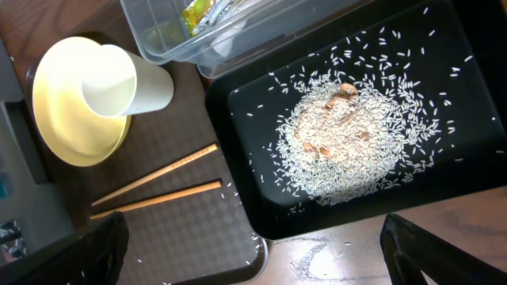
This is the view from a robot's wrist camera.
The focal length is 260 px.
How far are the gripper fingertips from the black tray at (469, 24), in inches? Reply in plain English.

11.1 in, roughly.

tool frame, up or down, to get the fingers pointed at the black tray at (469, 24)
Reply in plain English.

The gripper should go up.

